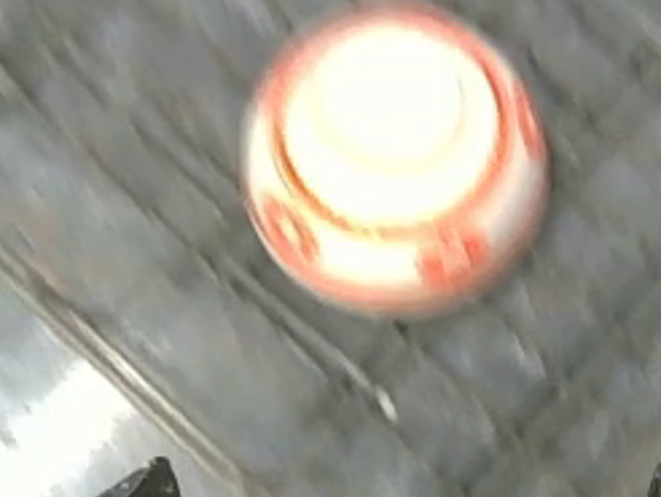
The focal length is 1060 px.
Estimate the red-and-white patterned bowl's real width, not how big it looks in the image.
Looks like 0.11 metres.
